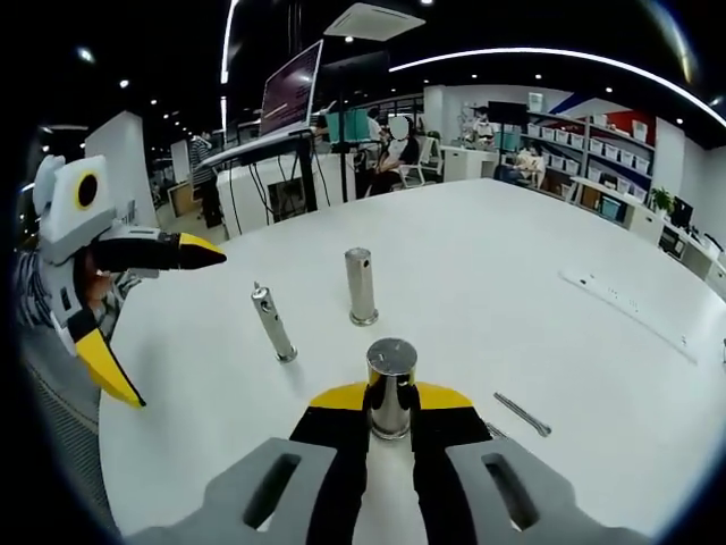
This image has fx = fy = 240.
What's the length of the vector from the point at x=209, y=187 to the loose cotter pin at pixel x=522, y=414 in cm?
About 360.3 centimetres.
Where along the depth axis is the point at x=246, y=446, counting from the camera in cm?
About 11.0 centimetres.
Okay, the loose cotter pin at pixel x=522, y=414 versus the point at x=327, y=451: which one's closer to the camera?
The point at x=327, y=451.
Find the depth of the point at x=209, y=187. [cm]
About 250.5 centimetres.
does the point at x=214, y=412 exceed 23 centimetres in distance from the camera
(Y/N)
N.
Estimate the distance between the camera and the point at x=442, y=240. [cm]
About 35.0 centimetres.
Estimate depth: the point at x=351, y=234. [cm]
About 37.7 centimetres.
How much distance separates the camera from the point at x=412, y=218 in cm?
About 43.0 centimetres.
